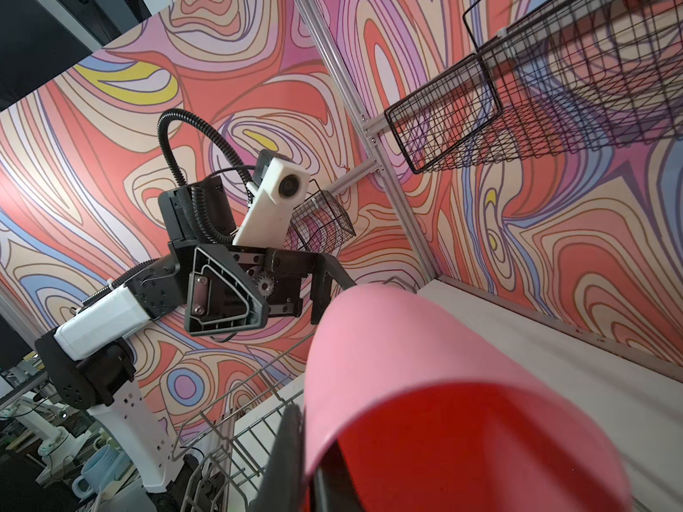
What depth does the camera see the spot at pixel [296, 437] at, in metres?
0.075 metres
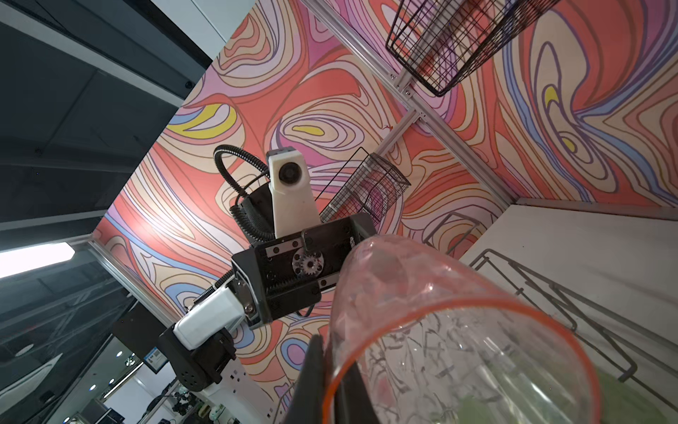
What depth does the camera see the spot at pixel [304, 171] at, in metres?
0.221 metres
